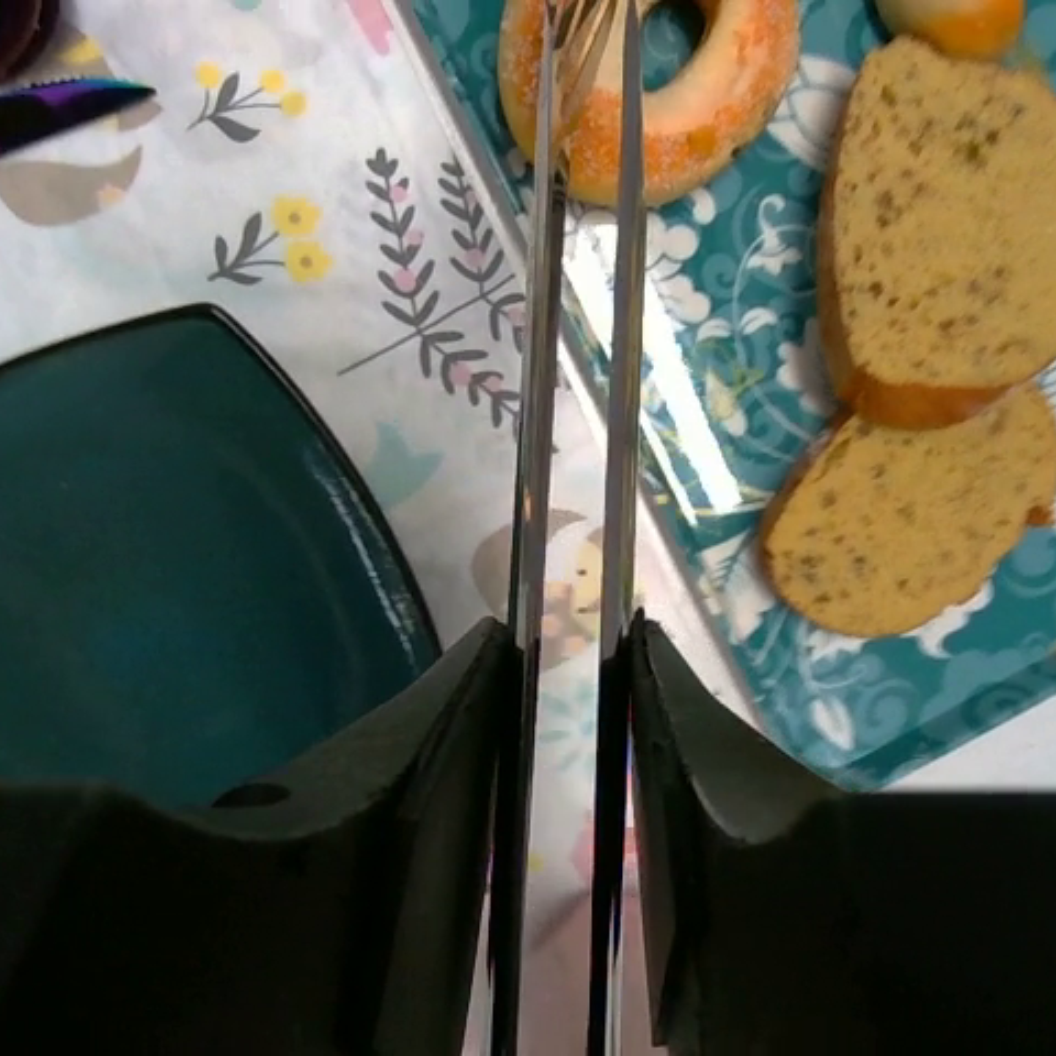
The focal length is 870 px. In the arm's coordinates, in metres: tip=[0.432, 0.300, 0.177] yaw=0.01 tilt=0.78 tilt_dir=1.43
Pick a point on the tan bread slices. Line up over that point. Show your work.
Tan bread slices: at (958, 221)
Where the gripper would land: (523, 536)
Offset right in the picture ~ 0.131 m
Offset up in the picture ~ 0.102 m
Picture right, in the arm's axes = (cos(yaw), sin(yaw)) = (cos(0.01), sin(0.01)) = (1.000, 0.010)
Picture up, in the arm's axes = (-sin(yaw), cos(yaw)) = (-0.010, 1.000)
Move = offset right * picture right + offset up * picture up = 0.131 * (1.000, 0.010) + 0.102 * (-0.010, 1.000) = (0.130, 0.103) m
Goal = tip + move = (0.432, 0.300) + (0.130, 0.103) = (0.562, 0.403) m
Distance to move = sqrt(0.130**2 + 0.103**2) = 0.166 m
Lined up before moving (within 0.02 m)? 0.166 >= 0.02, so no
